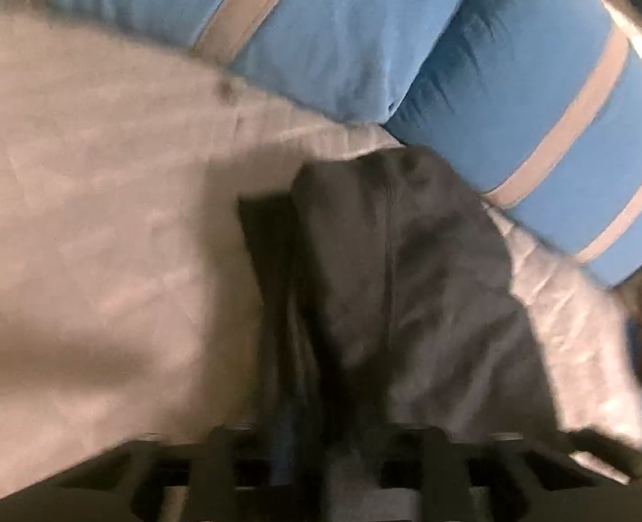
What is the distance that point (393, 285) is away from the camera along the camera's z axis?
22.4 centimetres

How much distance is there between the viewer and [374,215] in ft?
0.791

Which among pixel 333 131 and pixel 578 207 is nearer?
pixel 333 131

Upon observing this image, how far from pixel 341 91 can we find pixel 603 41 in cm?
33.2

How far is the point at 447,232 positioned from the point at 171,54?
0.291 m

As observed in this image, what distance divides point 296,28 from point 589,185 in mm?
419

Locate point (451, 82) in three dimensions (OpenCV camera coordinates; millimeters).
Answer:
(135, -191, 402)

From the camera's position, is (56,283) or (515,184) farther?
(515,184)

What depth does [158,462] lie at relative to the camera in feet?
0.252

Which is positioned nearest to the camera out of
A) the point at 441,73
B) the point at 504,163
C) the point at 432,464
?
the point at 432,464

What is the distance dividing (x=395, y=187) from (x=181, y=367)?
0.163 meters

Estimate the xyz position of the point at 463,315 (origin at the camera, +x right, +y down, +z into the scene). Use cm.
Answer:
(8.3, 3.1, 23.4)

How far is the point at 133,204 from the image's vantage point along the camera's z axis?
0.243 metres

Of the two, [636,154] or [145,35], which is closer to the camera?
[145,35]

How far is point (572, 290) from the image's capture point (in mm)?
534

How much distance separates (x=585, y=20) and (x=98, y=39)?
0.504m

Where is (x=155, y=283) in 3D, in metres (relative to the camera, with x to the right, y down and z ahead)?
(-0.092, 0.011, 0.222)

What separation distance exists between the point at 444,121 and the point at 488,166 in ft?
0.266

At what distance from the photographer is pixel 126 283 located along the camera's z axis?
212mm

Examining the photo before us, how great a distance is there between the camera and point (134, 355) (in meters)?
0.192

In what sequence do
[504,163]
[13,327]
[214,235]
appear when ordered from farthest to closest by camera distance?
[504,163] → [214,235] → [13,327]

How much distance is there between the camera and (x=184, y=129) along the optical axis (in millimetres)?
302

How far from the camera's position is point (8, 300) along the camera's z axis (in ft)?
0.557
